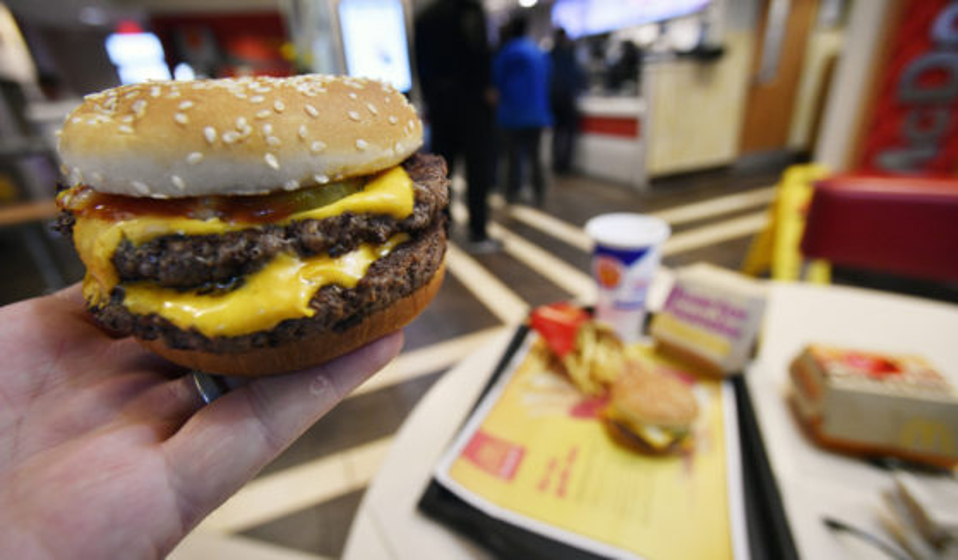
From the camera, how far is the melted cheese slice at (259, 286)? 13.4 cm
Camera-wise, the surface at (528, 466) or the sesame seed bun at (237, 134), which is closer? the sesame seed bun at (237, 134)
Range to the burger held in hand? 13.9 cm
